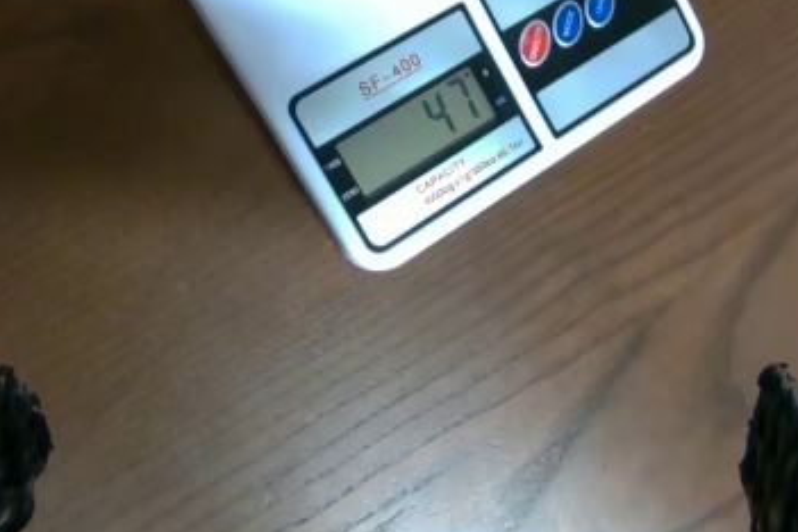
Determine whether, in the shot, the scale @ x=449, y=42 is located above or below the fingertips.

Above.

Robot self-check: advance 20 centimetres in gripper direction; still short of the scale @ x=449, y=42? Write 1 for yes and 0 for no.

0

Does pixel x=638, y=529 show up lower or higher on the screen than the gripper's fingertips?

Lower.

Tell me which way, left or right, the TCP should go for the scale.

Right.

